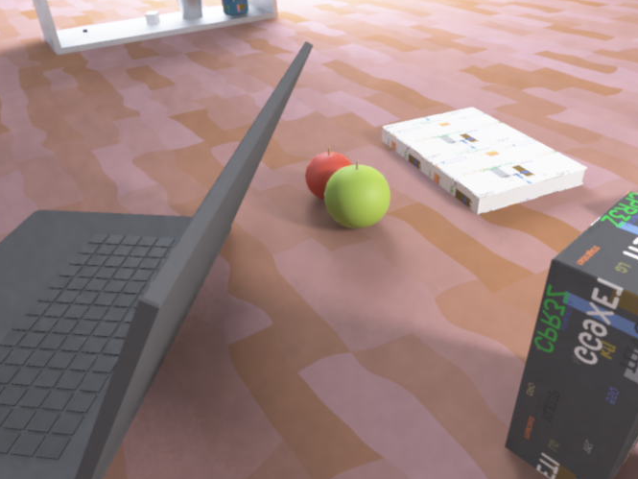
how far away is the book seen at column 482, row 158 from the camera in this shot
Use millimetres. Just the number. 684
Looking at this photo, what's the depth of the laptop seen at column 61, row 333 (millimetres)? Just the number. 467
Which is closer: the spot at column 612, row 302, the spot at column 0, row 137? spot at column 612, row 302
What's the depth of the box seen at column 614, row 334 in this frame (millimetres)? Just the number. 268
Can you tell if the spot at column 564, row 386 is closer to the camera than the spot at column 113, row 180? Yes
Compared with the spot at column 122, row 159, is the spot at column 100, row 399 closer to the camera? Yes
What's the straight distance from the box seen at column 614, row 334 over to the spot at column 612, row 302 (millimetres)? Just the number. 19
